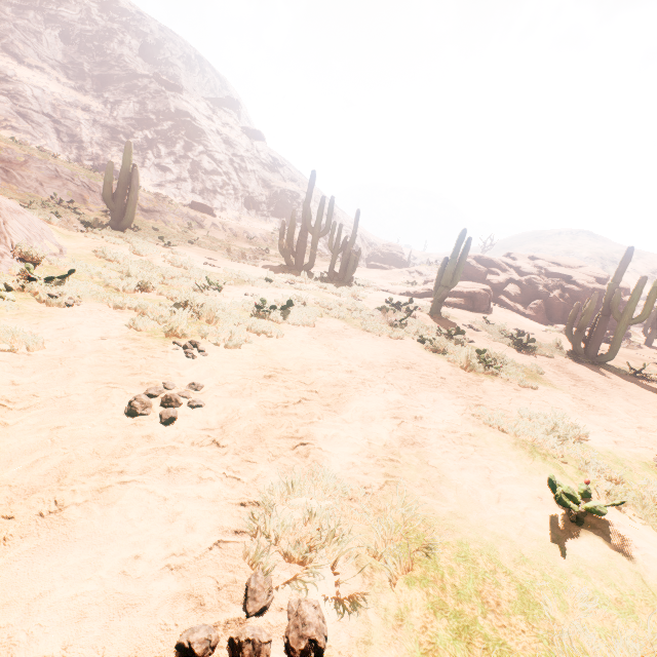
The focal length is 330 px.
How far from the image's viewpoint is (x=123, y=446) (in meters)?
2.49

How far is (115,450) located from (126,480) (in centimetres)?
36

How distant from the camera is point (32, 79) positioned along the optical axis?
133ft

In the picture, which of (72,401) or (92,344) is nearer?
(72,401)

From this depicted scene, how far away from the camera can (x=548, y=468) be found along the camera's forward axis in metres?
3.53

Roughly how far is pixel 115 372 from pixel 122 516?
2042 millimetres

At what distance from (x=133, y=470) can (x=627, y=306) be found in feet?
44.7

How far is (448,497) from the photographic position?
9.00 ft

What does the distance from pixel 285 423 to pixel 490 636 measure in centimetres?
213

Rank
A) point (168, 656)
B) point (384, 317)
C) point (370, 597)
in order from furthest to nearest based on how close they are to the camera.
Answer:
point (384, 317), point (370, 597), point (168, 656)

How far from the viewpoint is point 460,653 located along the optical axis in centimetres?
159

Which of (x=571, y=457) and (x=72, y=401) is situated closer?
(x=72, y=401)

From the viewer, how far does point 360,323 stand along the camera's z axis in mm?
8812

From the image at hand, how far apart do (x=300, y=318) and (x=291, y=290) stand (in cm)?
393

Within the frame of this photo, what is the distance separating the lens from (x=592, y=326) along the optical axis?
37.8ft

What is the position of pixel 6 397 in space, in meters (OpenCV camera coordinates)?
(-2.67, 0.58, 2.73)

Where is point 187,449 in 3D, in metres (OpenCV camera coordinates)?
(-1.12, 0.96, 2.61)

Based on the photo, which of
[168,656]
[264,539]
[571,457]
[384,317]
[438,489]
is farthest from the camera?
[384,317]

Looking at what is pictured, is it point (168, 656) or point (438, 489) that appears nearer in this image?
point (168, 656)

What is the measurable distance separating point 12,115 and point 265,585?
5141 cm

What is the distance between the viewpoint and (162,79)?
5275 centimetres

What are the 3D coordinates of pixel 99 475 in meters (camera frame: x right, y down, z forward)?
(-1.53, 0.98, 2.19)

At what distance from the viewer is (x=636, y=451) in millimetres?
4535
